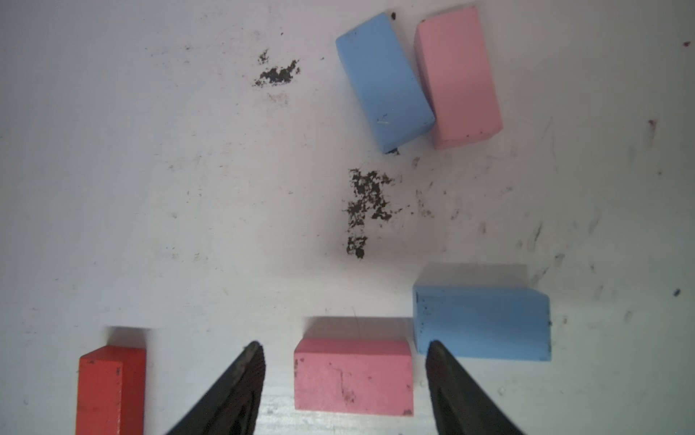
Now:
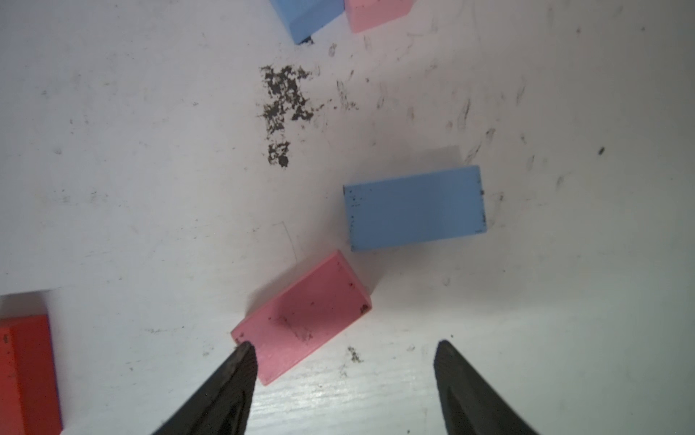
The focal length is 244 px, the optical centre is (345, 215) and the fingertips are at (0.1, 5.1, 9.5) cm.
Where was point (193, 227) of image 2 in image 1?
[274, 298]
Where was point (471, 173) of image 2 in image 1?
[541, 303]
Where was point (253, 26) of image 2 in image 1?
[348, 133]
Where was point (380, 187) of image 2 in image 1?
[451, 301]
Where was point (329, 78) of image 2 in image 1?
[410, 186]
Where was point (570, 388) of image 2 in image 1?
out of view
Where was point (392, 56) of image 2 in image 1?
[470, 174]
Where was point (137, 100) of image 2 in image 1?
[242, 183]
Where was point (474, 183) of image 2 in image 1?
[542, 313]
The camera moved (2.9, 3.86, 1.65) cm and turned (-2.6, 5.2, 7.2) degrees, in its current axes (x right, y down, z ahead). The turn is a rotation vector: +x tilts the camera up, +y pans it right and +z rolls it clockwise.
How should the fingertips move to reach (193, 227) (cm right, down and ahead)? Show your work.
In image 1: (274, 298)
Lens distortion: small, but non-square pixels can throw off triangulation
Depth by eye ≈ 12.5 cm
Right of the camera = (x − centre x) × depth ÷ focal length = (193 − 345) × 12.5 ÷ 244 = -7.8 cm
Down from the camera = (y − centre y) × depth ÷ focal length = (227 − 215) × 12.5 ÷ 244 = 0.6 cm
From the fingertips = (right, down, depth) − fingertips = (-7.8, 0.6, 12.5) − (0.1, 5.1, 9.5) = (-7.9, -4.5, 3.0) cm
Would the fingertips close on that exact spot? no
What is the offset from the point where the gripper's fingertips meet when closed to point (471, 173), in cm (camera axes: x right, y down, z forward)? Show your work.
In image 1: (541, 303)
Lens distortion: small, but non-square pixels can throw off triangulation
Depth by eye ≈ 10.6 cm
Right of the camera = (x − centre x) × depth ÷ focal length = (471 − 345) × 10.6 ÷ 244 = 5.5 cm
Down from the camera = (y − centre y) × depth ÷ focal length = (173 − 215) × 10.6 ÷ 244 = -1.8 cm
From the fingertips = (right, down, depth) − fingertips = (5.5, -1.8, 10.6) − (0.1, 5.1, 9.5) = (5.4, -6.9, 1.1) cm
Would the fingertips close on that exact spot? no
